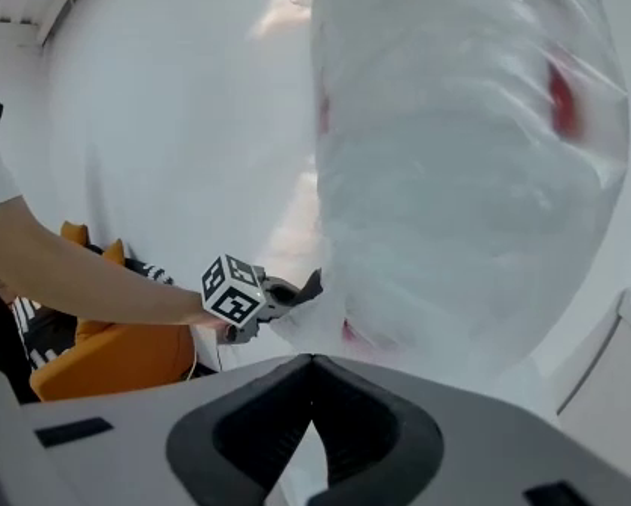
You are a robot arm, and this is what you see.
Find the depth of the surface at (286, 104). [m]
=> 0.518 m
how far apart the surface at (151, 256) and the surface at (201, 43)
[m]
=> 0.948 m
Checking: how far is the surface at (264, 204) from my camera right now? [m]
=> 0.647 m
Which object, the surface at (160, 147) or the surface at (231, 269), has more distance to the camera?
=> the surface at (160, 147)
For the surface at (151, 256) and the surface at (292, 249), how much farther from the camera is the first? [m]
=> 0.334 m
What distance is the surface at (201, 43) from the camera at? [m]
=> 0.524 m
